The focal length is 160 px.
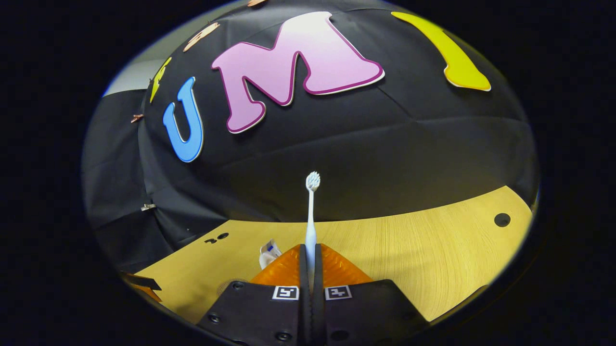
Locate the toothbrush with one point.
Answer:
(310, 216)

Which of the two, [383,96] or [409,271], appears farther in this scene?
[383,96]

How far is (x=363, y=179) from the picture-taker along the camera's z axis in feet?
0.992

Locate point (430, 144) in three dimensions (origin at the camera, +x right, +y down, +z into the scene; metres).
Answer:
(0.230, -0.071, 0.218)

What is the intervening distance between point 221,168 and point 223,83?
28.1cm

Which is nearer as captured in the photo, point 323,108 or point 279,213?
point 323,108

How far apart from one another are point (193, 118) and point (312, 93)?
375 millimetres

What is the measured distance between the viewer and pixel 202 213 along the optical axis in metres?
0.639

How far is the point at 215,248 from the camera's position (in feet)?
1.334

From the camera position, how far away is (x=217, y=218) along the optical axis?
64.8cm

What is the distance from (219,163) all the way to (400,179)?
473 mm

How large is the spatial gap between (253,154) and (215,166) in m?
0.176

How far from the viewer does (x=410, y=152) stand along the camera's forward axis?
0.241 metres

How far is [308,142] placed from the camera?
294mm

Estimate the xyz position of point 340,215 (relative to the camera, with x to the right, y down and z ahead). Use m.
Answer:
(0.082, 0.107, 0.374)

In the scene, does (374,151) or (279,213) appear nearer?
(374,151)

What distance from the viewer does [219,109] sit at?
0.306 meters

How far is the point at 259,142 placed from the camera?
32.4 cm
